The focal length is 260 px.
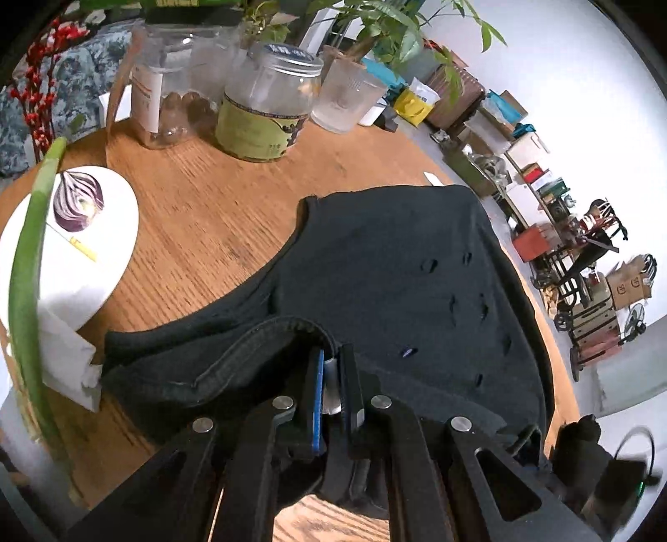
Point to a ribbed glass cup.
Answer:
[346,100]

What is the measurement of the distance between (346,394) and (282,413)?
2.4 cm

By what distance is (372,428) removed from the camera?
7.1 cm

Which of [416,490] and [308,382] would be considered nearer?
[416,490]

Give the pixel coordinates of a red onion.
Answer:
(78, 201)

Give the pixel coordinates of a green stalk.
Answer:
(29, 267)

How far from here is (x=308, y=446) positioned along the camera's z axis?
6.3 cm

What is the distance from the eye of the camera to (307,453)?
6.4cm

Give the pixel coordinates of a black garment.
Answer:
[397, 283]

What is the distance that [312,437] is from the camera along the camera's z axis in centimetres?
6.5

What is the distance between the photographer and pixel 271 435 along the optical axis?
0.062m

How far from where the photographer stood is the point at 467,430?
6.3cm

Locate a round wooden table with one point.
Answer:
(208, 199)

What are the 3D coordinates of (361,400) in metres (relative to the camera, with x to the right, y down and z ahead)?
(0.010, 0.039, 0.080)

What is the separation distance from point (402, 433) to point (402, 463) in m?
0.012

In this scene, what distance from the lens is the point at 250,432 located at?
6.2 centimetres

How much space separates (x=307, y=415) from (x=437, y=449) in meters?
0.044

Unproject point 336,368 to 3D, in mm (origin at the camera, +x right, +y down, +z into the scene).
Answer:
(3, 36, 105)

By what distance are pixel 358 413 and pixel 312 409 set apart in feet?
0.050

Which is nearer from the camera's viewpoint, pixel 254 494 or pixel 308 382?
pixel 254 494

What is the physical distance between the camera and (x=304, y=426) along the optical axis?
0.229 ft
